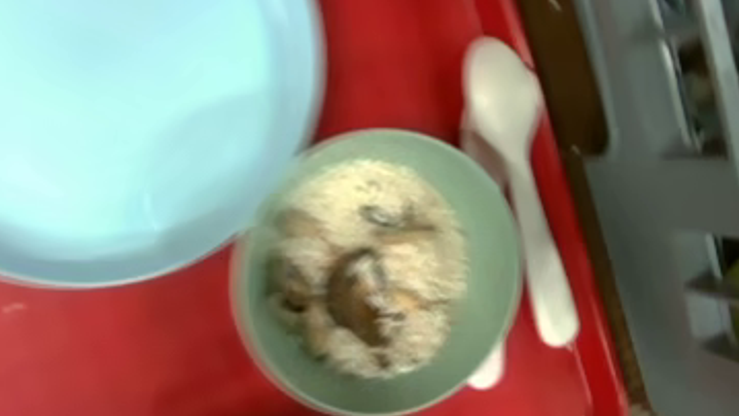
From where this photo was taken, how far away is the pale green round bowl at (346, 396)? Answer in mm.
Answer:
The pale green round bowl at (346, 396) sits about 288 mm away.
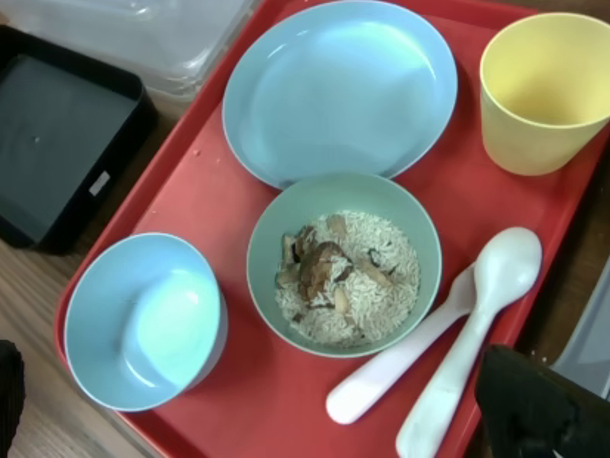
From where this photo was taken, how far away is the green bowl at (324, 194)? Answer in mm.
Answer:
The green bowl at (324, 194) sits about 335 mm away.
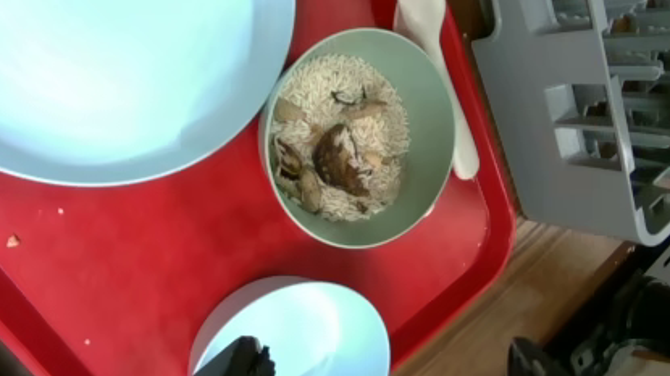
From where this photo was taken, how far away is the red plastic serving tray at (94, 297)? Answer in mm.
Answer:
The red plastic serving tray at (94, 297) sits about 267 mm away.
